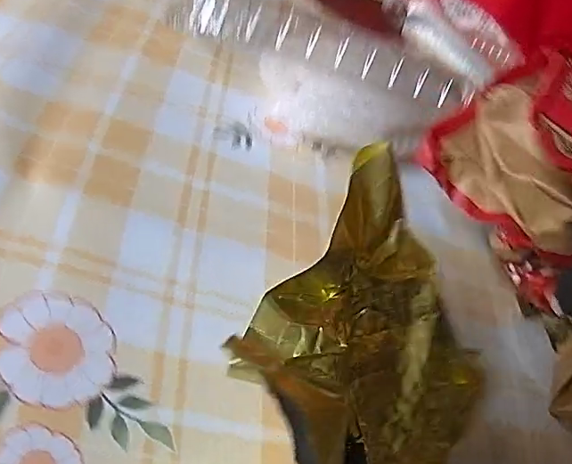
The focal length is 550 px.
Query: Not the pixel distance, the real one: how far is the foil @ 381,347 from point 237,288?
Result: Roughly 8.2 cm.
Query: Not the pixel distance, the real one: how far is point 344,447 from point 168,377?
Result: Roughly 8.1 cm.
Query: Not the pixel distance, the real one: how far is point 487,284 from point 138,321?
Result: Roughly 19.1 cm.
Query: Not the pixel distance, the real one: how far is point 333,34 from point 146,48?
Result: Roughly 10.0 cm.
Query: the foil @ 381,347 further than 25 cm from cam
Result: Nope.
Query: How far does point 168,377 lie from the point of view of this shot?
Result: Roughly 16.7 cm.
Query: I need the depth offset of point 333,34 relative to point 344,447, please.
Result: Roughly 14.7 cm.
